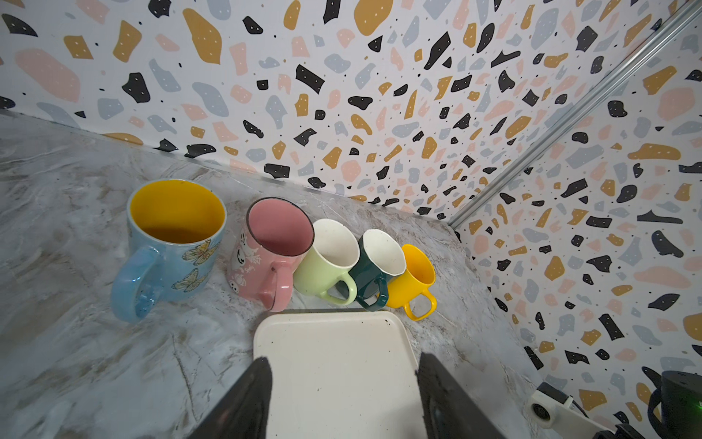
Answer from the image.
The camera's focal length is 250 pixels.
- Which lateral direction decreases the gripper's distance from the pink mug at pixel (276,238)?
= left
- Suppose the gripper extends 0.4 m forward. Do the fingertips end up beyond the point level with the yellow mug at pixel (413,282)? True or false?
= true
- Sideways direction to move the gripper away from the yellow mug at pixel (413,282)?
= left
